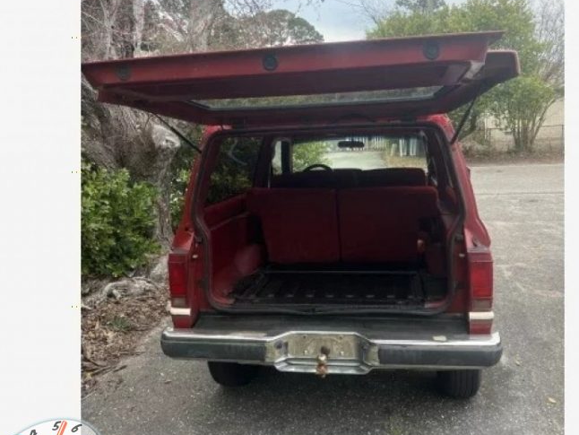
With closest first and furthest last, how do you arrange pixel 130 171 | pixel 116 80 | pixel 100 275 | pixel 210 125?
pixel 116 80 < pixel 210 125 < pixel 100 275 < pixel 130 171

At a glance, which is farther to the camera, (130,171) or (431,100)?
(130,171)

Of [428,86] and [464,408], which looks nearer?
[428,86]

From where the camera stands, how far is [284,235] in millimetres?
3362

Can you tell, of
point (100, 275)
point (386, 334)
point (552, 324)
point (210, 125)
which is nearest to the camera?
point (386, 334)

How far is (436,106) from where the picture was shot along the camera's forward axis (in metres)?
2.63

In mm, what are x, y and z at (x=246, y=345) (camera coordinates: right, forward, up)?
(-212, 2344, -649)

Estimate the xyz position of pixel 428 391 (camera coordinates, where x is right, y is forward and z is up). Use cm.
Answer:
(88, 281, -108)

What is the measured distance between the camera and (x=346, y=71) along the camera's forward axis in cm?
174

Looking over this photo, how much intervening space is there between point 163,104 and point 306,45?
1.06 m

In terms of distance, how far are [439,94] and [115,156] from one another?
3.74 metres

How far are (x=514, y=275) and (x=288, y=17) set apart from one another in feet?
18.2

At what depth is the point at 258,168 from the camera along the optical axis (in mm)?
3690

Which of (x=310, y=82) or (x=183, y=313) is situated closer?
(x=310, y=82)

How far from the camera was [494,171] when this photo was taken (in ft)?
43.7

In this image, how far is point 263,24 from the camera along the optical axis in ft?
22.5

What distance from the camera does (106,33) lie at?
4523 mm

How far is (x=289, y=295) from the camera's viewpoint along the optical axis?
3.06 meters

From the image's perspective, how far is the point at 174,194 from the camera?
5954mm

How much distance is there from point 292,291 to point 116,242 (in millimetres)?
2105

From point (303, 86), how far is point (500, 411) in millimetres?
2171

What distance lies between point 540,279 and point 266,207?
315cm

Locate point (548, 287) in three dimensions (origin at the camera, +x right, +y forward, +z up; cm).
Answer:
(260, 431, -70)
